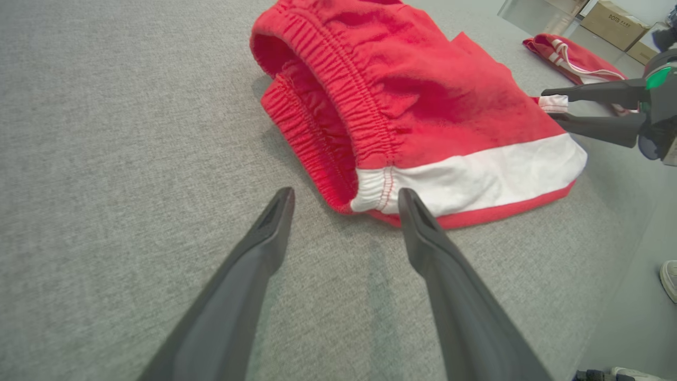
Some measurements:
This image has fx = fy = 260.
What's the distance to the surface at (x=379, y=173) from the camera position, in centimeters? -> 11.3 centimeters.
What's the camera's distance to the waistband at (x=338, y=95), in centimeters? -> 10.7 centimeters.
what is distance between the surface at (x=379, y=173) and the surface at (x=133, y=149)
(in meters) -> 0.115 meters.
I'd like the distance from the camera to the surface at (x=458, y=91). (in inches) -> 5.0 inches.
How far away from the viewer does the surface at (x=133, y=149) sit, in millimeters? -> 118 millimeters.
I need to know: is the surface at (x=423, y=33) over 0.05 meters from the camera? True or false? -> True.
